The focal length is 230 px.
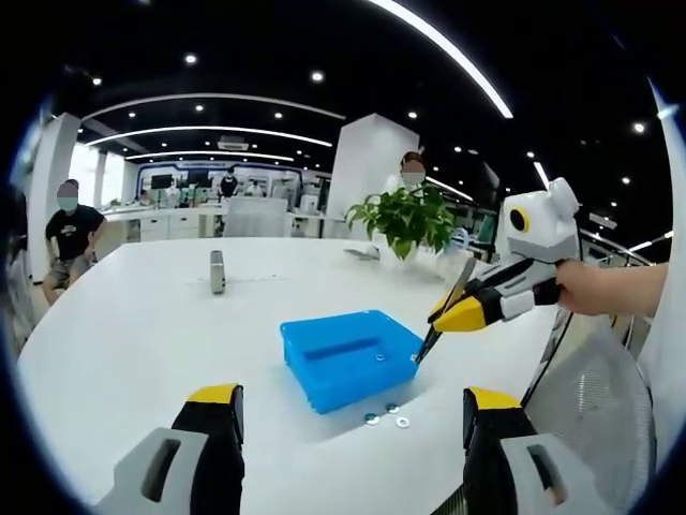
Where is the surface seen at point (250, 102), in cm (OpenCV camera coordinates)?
(-174.5, -293.4, 257.1)

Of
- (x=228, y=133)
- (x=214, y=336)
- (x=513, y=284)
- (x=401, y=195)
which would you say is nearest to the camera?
(x=513, y=284)

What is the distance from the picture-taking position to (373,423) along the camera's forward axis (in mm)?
210

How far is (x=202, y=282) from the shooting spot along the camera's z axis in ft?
1.496

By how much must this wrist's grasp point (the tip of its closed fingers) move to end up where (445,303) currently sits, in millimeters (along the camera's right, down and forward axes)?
(84, -36, 93)

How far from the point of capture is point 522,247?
0.187 metres

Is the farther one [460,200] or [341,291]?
[460,200]

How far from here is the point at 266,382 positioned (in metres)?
0.239

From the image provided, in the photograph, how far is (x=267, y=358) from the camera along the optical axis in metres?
0.281

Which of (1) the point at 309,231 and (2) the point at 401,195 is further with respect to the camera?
(1) the point at 309,231

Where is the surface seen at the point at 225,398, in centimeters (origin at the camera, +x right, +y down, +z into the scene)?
(-5.9, 5.3, 7.9)

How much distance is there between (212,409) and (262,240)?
3.314 feet

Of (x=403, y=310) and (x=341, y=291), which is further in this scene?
(x=341, y=291)

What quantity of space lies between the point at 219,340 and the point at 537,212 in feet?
1.395

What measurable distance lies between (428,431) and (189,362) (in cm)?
30.9

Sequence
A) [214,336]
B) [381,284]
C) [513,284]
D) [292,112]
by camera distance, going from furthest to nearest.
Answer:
[292,112] → [381,284] → [214,336] → [513,284]

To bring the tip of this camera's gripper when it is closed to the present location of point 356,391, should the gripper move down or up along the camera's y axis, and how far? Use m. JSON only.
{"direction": "down", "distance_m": 0.062}

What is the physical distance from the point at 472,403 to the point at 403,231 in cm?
68.9

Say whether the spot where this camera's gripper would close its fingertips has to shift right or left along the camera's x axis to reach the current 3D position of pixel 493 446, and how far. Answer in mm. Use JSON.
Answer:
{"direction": "right", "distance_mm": 43}

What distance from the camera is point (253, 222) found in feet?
4.965

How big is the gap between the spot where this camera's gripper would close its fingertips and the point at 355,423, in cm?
13.2

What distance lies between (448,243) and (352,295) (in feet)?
1.489

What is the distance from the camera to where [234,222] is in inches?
56.03

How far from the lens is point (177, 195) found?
3.595 metres

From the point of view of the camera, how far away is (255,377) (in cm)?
24.3

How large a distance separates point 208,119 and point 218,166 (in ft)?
4.465

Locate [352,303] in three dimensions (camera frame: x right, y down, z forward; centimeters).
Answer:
(-0.8, 5.2, 50.4)
